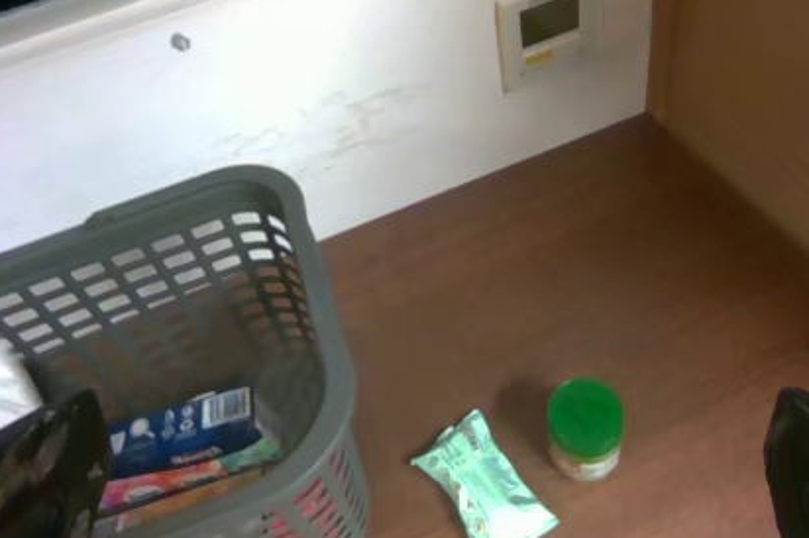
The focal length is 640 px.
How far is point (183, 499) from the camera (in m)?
0.55
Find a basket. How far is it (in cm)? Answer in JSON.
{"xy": [165, 305], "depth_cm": 61.5}
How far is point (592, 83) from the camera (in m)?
0.87
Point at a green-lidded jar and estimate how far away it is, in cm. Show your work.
Pixel: (586, 405)
Edges: (586, 379), (586, 480)
Apparent size = 480 - 379 = 101 px
Real size ~ 9.2 cm
Distance = focal length * real size / apparent size = 640 * 9.2 / 101 = 58.3 cm
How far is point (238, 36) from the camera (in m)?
0.65
